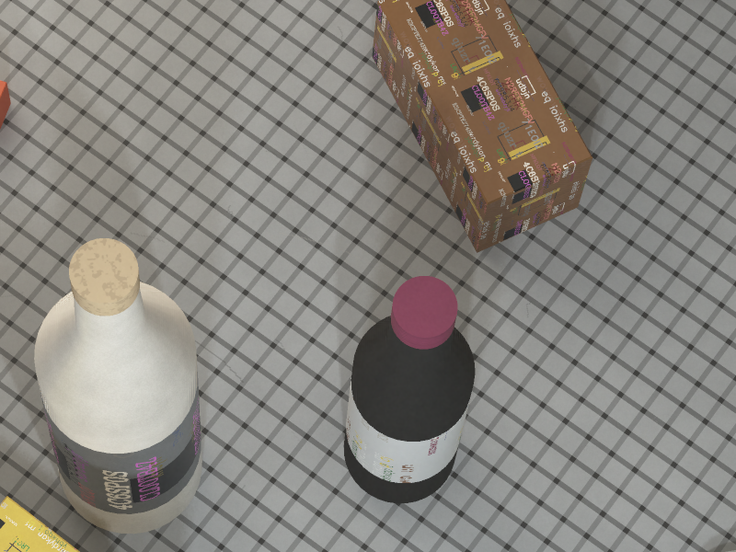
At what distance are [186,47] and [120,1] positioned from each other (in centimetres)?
4.7

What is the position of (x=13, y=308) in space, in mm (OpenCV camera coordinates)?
(-192, 18, 1536)

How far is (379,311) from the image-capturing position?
1.54 m

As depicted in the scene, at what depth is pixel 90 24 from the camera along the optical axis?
159.5cm

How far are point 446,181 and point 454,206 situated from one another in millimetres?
16

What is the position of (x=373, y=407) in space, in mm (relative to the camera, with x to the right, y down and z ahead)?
(3, 64, 1377)

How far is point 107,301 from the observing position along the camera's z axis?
1222 mm

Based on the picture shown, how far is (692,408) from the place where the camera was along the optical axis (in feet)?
5.03

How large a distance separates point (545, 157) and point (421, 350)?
218mm

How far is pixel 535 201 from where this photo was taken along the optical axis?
1.52 metres

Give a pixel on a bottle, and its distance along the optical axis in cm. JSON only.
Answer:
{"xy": [120, 394], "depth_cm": 130.3}

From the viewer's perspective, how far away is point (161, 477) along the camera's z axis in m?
1.42

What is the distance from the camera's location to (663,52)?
1.60m

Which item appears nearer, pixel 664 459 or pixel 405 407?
pixel 405 407

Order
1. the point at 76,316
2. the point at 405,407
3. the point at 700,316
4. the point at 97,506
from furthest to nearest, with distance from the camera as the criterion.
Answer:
1. the point at 700,316
2. the point at 97,506
3. the point at 405,407
4. the point at 76,316

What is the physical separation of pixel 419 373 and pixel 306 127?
0.904 feet

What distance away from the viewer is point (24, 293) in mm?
1539

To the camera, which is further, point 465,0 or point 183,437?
point 465,0
